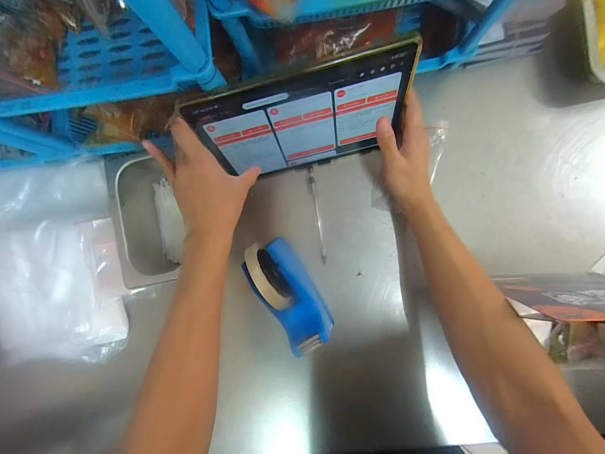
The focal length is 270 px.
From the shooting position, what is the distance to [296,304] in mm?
360

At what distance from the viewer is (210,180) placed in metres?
0.295

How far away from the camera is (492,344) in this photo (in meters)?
0.269

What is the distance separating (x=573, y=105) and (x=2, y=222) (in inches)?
36.15

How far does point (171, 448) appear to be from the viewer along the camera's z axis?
0.762 feet

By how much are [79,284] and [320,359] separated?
0.404 metres

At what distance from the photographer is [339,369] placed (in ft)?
1.371

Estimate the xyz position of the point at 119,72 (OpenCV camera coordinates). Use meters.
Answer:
(-0.217, -0.183, 0.316)

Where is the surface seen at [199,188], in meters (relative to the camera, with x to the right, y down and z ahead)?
(-0.112, -0.042, 0.291)

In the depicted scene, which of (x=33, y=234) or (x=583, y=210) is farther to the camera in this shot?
(x=33, y=234)

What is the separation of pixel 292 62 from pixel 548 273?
1.581 ft

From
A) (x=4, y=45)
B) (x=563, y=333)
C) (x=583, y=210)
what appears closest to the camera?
(x=4, y=45)

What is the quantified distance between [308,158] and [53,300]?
469 mm

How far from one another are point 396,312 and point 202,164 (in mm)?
337

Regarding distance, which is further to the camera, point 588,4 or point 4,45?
point 588,4

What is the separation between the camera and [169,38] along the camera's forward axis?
0.210 metres

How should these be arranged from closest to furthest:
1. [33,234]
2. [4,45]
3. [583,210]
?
[4,45], [583,210], [33,234]

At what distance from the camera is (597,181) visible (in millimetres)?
378

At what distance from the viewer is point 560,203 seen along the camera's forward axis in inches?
15.04

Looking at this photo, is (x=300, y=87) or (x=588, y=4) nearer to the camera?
(x=300, y=87)

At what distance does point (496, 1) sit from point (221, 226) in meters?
0.372

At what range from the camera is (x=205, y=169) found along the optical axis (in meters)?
0.293

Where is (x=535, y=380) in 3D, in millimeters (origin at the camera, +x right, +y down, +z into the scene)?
(215, 141, 247)
